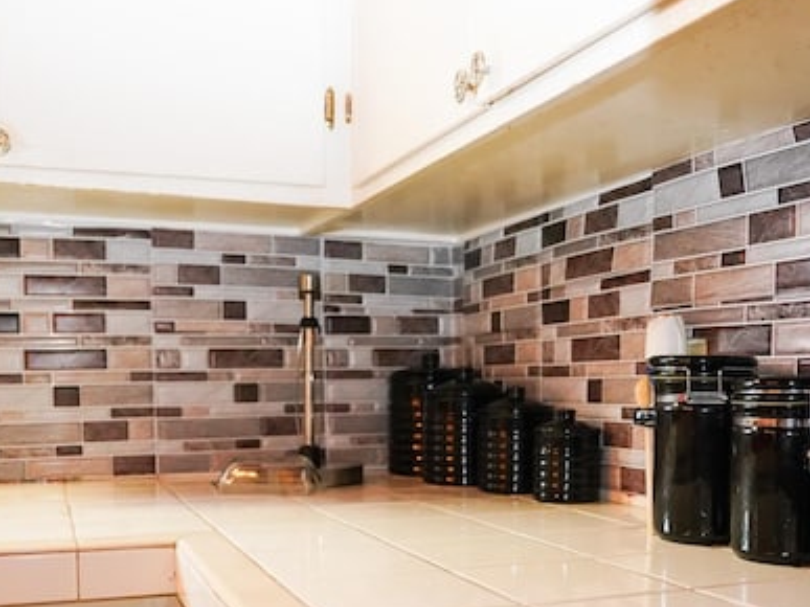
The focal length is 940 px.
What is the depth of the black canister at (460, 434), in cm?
182.5
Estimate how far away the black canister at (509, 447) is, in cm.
166.8
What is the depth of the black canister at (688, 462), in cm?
113.9
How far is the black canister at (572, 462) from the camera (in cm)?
155.5
